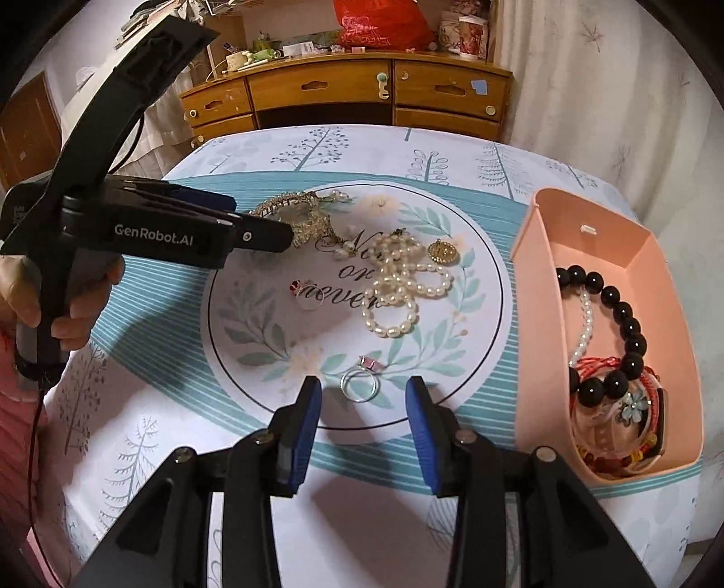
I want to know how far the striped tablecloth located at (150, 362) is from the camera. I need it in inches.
Roughly 5.6 in from the viewpoint.
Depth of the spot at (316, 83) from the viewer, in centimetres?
Somewhere near 63.2 cm.
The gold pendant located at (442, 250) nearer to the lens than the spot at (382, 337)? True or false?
False
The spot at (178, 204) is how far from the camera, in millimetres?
Looks like 104 mm.
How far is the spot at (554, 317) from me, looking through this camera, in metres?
0.097 m or so.
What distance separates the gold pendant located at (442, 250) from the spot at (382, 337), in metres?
Somewhere around 0.072 m.
